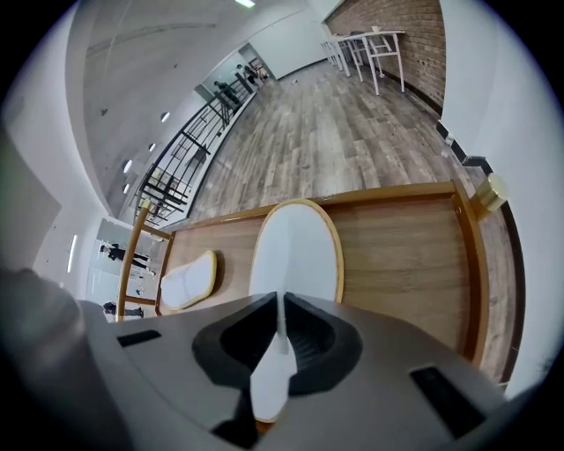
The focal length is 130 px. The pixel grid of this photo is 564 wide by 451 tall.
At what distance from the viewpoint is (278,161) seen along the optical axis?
1339mm

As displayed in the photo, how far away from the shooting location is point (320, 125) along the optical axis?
4.019 feet

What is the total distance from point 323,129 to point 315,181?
0.719m

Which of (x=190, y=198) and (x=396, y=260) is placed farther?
(x=190, y=198)

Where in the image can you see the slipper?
(295, 256)

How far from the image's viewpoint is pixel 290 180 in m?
1.148

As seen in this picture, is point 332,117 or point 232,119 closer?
point 332,117

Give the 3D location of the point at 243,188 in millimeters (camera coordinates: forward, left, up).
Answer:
(1502, 441, 480)

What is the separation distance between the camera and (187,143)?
2590mm

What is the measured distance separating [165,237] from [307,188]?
3.112ft

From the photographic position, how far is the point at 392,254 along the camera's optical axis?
0.309 ft

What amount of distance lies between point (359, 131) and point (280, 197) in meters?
0.945

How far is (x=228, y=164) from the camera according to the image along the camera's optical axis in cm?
206.4

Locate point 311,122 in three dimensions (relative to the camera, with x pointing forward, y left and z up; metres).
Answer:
(1.319, -0.360, 1.272)

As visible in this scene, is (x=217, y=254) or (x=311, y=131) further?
(x=311, y=131)

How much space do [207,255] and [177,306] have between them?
0.501 feet

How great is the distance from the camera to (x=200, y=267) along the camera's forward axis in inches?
8.39

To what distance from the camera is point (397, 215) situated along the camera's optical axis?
3.96 inches
